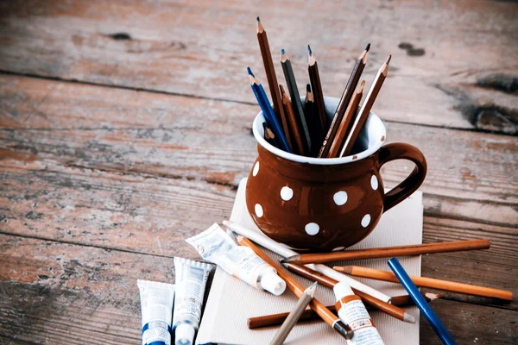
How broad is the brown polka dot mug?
About 13.7 cm.
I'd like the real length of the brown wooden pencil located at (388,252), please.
About 16.3 cm.
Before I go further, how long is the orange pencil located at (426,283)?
About 13.5 cm.
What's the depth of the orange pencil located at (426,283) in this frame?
About 66.4 cm.
